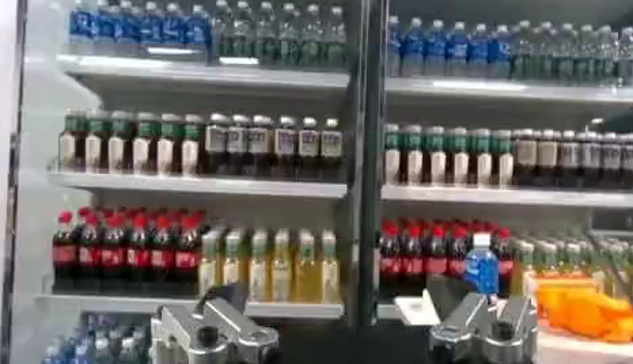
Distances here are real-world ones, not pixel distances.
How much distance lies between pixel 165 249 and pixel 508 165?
3.585 feet

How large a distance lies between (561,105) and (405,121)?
557 millimetres

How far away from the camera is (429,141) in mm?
1412

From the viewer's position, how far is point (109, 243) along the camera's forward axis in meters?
1.35

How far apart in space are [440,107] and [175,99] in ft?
3.12

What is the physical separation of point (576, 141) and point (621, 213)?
34.3 centimetres

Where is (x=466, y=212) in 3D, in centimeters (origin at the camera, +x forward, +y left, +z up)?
(161.5, -54.7, -11.1)

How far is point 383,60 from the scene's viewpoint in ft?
4.16

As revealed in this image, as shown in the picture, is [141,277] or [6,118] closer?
[141,277]

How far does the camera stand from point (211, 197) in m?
1.65

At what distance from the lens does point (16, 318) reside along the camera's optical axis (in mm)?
1258

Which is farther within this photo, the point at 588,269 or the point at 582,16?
the point at 582,16

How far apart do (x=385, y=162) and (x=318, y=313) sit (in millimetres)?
490

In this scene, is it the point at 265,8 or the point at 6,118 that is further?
the point at 6,118

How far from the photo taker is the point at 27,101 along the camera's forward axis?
128.8 centimetres

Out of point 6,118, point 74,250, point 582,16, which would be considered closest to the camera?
point 74,250

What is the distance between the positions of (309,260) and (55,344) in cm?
81.8

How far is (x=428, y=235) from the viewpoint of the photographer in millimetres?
1402

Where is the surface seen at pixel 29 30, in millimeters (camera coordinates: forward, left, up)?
(1273, 797, 419)

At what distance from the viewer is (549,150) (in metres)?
1.42

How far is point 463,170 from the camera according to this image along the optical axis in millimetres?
1409

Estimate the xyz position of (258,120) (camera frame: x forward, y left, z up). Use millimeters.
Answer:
(1415, 178, 191)

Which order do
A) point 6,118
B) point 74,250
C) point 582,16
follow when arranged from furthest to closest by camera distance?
point 6,118, point 582,16, point 74,250
